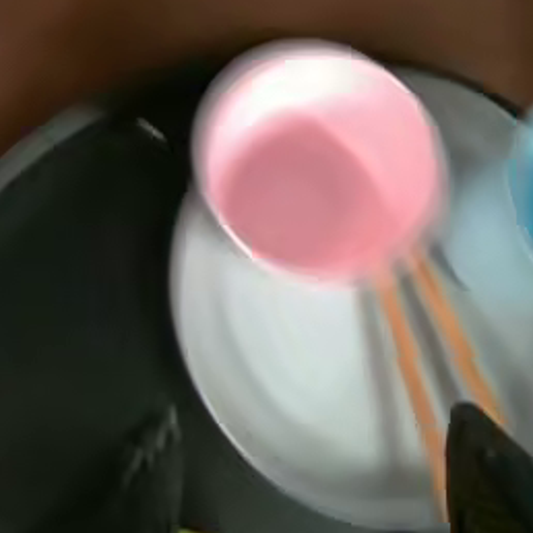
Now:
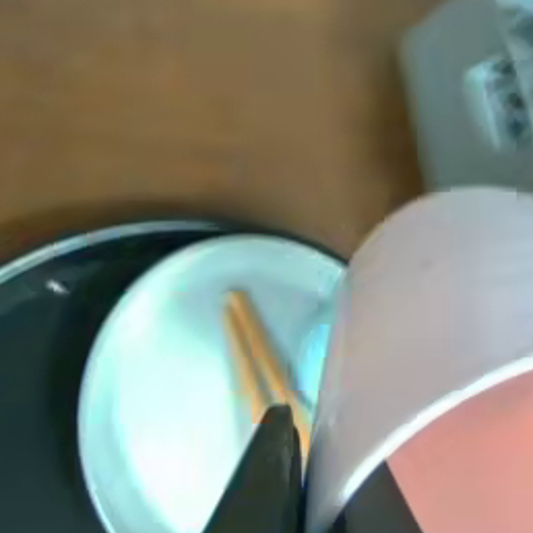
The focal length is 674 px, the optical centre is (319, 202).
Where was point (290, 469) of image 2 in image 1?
on the gripper
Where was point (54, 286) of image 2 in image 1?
[143, 133]
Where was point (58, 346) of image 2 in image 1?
[151, 203]
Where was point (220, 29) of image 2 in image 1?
out of view
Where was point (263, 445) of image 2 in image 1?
on the gripper
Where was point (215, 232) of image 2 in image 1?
hidden
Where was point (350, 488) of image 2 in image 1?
on the gripper
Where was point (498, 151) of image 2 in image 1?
out of view
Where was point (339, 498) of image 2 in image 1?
on the gripper
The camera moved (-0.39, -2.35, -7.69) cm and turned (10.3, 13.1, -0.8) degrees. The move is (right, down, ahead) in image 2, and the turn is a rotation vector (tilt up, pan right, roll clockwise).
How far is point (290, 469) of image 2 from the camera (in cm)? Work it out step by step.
Same point in image 1: it moves with the camera, so can't triangulate
Estimated depth ~ 7.4 cm
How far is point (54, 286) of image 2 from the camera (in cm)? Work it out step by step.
Same point in image 1: (143, 133)
Lens distortion: small
With the camera's turn undone = (143, 133) rotated by (-10.3, -13.1, 0.8) degrees = (-35, 250)
Disparity in x = -35 - 54 = -89 px
Pixels from centre = -35 - 319 = -354 px
Depth = (focal length * move right - pixels from centre * move ahead) / disparity = (674 * (-0.39) - (-354) * (-7.69)) / (-89) = (-262.86 - 2722.26) / (-89) = -2985.12 / (-89) = 33.5 cm
